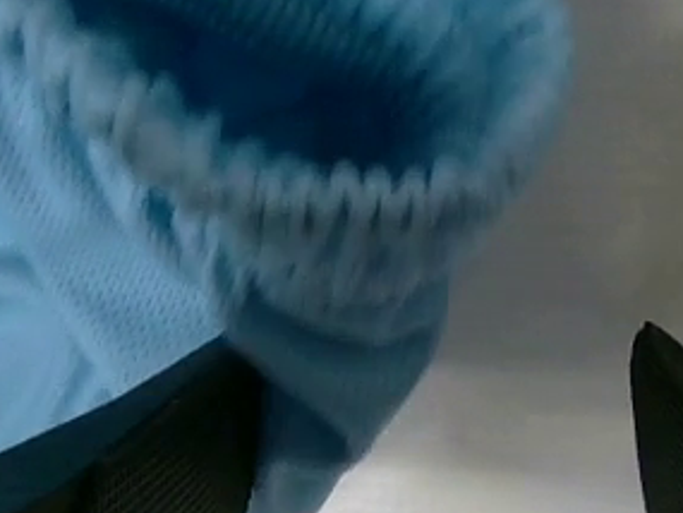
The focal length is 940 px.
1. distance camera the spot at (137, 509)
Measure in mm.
97 mm
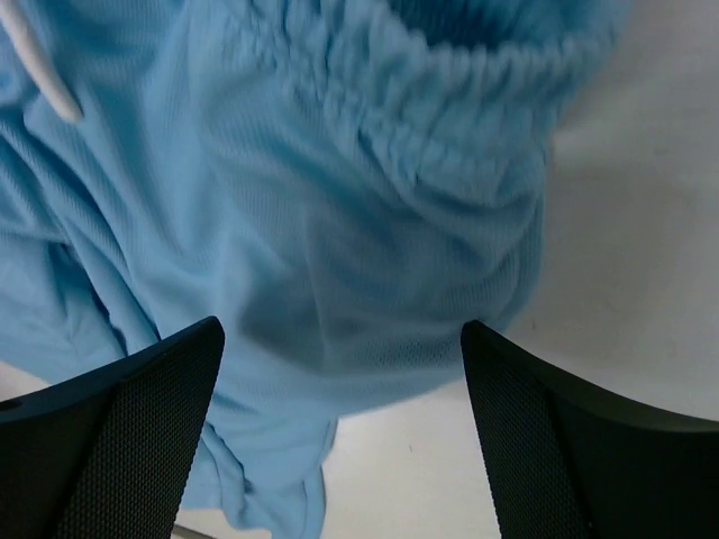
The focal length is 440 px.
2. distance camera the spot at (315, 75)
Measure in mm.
107 mm
